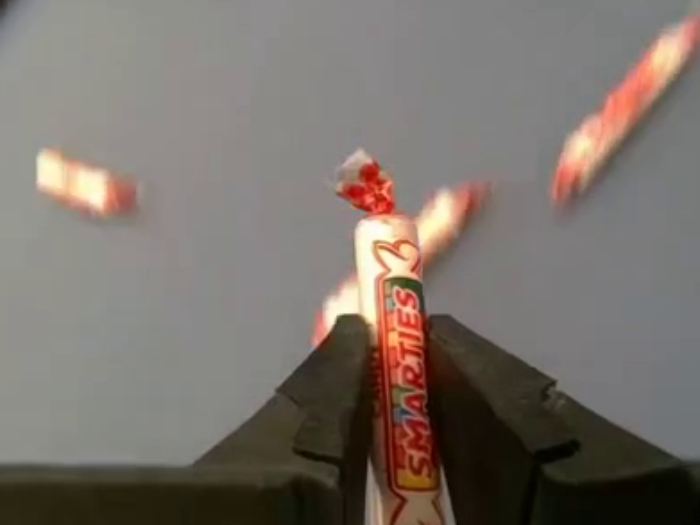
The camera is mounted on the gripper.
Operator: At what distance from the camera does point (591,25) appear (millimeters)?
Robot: It's 242 mm away.
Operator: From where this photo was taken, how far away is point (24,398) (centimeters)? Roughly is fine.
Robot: Estimated at 24 cm.
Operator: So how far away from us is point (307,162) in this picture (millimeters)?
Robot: Depth: 257 mm.
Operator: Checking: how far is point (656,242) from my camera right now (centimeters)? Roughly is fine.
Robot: Its depth is about 19 cm.
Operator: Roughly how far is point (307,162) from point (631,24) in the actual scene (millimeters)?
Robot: Close to 146 mm.
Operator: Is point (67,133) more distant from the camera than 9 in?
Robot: yes
